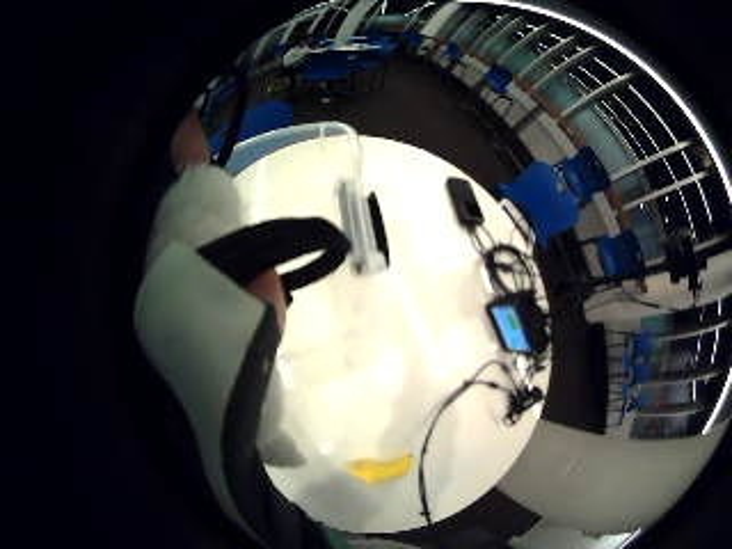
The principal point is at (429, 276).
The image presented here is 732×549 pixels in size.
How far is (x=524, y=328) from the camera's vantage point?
0.298 m

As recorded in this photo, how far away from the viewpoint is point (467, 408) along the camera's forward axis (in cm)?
30.8

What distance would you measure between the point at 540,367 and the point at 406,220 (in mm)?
472

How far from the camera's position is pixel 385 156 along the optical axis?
0.395 meters

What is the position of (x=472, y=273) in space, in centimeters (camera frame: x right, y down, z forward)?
(9.0, -0.7, 38.7)

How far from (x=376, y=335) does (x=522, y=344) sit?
26.3 centimetres

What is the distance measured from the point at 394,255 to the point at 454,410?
0.319 m

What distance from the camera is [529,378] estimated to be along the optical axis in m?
0.361

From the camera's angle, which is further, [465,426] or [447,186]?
[447,186]

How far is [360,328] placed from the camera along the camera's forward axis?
0.284m

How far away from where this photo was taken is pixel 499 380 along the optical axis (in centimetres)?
34.1

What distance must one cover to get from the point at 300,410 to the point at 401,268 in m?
0.308

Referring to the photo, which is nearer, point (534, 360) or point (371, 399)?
point (371, 399)

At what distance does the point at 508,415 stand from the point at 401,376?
0.891 feet

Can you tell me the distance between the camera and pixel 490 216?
473mm

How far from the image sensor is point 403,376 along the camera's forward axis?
0.948 ft

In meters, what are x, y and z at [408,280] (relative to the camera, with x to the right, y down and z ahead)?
(-0.038, 0.006, 0.338)

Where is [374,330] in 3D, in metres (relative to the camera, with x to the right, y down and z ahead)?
(-0.091, 0.088, 0.292)

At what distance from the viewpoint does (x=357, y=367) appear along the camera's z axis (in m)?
0.261

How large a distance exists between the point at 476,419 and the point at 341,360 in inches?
11.47
